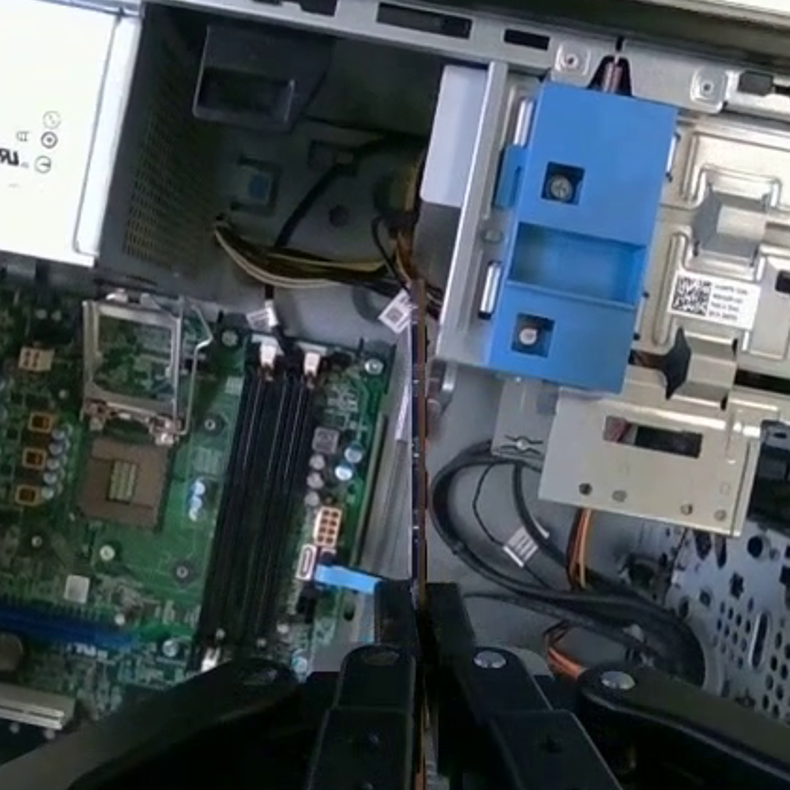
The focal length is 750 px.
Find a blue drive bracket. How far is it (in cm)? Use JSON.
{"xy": [582, 187], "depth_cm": 20.7}
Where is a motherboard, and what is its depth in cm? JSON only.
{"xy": [138, 480], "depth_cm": 36.7}
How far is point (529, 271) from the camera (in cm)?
21.3
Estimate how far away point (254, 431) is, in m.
0.361
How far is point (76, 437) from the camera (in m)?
0.368
